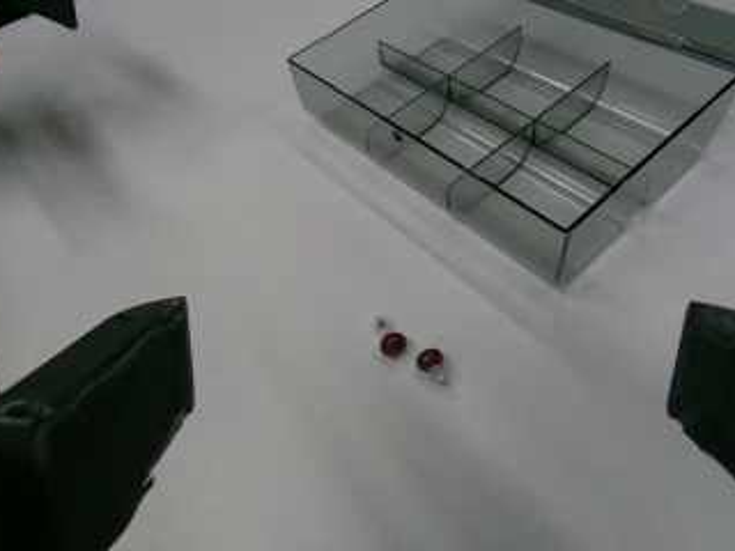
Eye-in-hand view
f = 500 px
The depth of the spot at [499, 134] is 26.5 centimetres.
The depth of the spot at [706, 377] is 7.7 centimetres.
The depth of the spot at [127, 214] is 29.3 centimetres.
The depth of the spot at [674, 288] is 20.2 centimetres.
